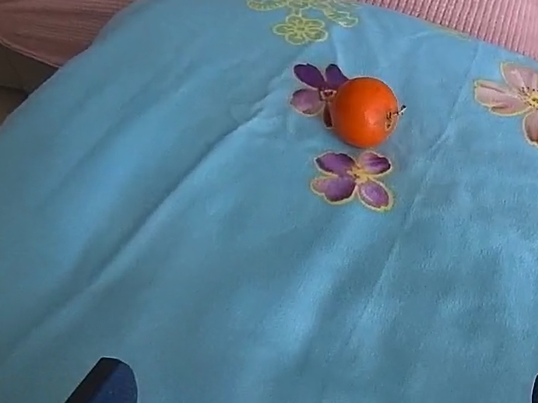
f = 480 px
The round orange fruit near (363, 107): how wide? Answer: approximately 3.4 centimetres
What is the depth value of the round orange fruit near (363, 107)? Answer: approximately 22.7 centimetres
